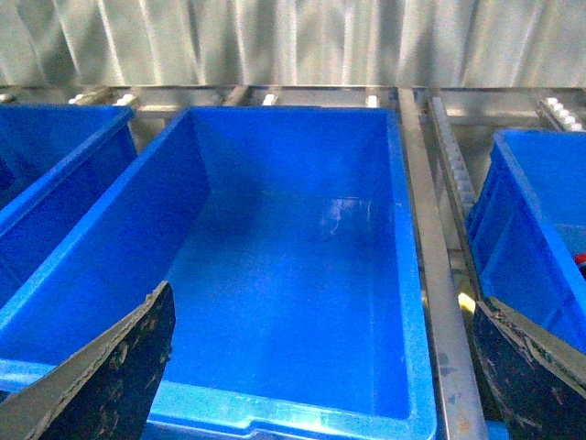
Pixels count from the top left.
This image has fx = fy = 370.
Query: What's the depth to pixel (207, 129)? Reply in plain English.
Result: The camera depth at pixel (207, 129) is 67.7 centimetres.
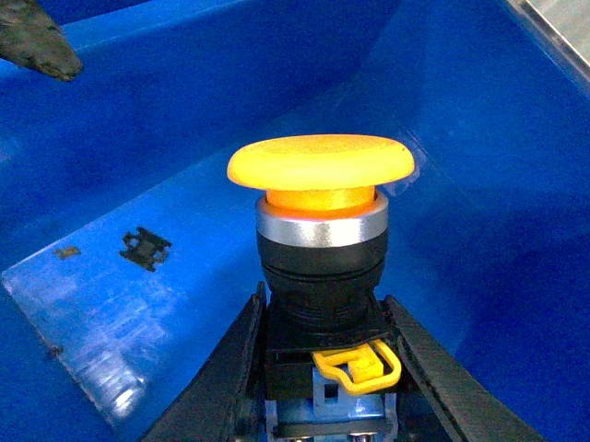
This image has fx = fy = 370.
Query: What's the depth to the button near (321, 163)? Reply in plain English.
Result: The camera depth at the button near (321, 163) is 6.8 centimetres.
